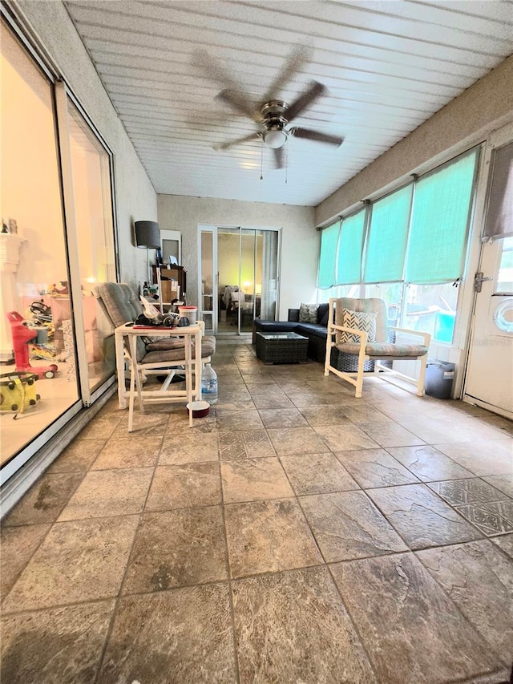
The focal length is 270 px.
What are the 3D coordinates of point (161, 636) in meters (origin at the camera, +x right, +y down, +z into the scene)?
(-0.26, 0.82, 0.76)

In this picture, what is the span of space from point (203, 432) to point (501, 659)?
156 cm

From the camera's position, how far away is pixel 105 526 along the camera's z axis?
1113mm

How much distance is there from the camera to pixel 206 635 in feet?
2.51

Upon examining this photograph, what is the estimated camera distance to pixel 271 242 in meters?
5.99

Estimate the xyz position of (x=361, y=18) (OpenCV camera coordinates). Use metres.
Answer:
(0.70, -2.16, 1.83)

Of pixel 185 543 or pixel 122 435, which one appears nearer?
pixel 185 543

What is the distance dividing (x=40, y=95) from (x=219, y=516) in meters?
2.79

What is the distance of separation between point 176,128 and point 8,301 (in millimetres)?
2597

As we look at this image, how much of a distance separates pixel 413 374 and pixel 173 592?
10.3ft

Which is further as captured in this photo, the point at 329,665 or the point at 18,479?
the point at 18,479

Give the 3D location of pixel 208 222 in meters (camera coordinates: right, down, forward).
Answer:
(-0.95, -2.39, 5.49)

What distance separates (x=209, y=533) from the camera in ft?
3.59

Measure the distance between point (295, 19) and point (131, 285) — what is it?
110 inches

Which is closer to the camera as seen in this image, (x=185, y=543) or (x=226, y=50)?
(x=185, y=543)

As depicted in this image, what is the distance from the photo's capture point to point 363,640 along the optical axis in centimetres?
76

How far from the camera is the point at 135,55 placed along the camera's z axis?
7.07 feet

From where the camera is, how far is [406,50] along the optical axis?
2.06 metres

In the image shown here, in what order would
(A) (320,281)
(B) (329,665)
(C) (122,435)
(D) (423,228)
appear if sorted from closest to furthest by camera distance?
(B) (329,665)
(C) (122,435)
(D) (423,228)
(A) (320,281)

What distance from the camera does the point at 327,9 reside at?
1.78 m

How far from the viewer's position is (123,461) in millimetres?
1550

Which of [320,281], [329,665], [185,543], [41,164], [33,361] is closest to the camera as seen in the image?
[329,665]

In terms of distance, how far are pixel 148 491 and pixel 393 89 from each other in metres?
3.64
